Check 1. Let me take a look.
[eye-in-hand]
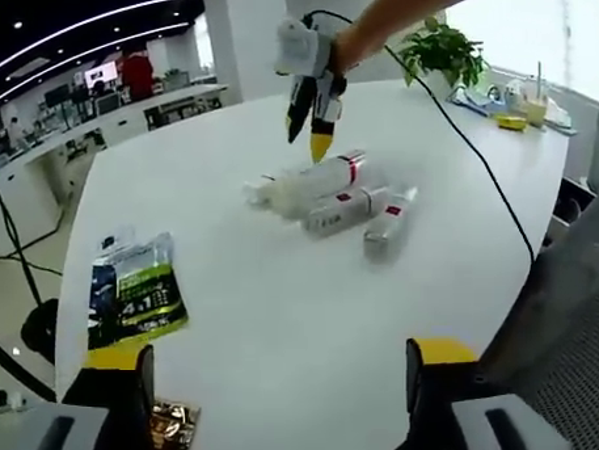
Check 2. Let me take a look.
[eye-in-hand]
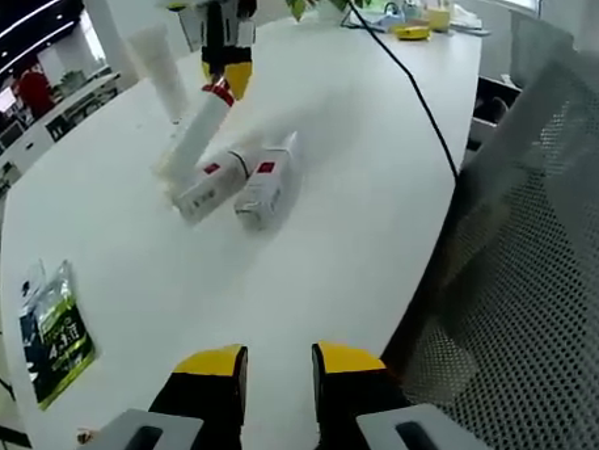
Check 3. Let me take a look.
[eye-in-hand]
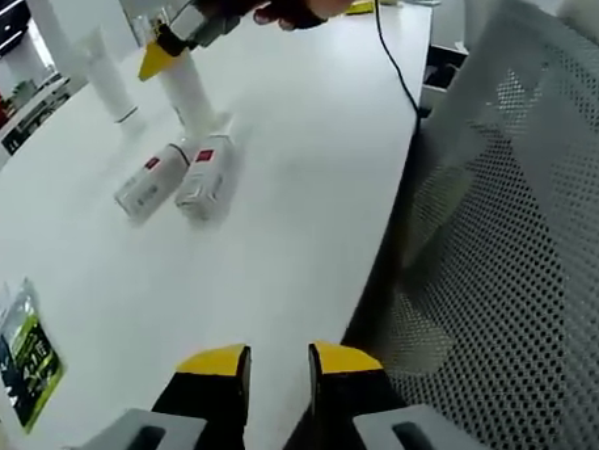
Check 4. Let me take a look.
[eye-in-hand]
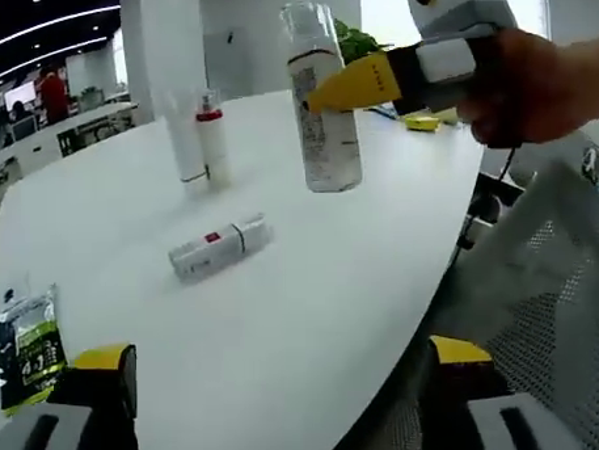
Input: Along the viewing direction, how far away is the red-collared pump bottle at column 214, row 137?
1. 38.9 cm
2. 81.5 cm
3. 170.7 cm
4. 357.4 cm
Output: 1
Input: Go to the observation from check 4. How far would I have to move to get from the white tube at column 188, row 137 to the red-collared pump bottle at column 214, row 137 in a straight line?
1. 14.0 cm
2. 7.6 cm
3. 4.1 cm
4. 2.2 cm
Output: 3
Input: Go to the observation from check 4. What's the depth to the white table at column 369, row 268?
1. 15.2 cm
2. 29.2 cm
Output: 2
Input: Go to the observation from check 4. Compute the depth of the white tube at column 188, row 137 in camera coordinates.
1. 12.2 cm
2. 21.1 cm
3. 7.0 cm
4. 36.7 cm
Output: 4
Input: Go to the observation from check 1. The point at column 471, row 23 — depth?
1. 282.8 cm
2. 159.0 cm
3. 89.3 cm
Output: 2
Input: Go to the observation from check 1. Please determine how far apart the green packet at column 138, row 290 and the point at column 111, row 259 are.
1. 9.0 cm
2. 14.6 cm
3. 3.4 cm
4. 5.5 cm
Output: 1
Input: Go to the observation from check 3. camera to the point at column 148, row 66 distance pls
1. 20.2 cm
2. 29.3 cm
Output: 1
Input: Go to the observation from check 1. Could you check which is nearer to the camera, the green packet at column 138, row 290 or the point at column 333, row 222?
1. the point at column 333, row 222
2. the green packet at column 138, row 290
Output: 2
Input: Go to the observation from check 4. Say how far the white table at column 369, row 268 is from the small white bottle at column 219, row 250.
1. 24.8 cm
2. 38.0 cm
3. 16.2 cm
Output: 3
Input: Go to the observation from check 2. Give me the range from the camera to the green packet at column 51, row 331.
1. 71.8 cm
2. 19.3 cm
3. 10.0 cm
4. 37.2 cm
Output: 2
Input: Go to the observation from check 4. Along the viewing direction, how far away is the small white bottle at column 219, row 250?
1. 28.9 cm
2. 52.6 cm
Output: 1
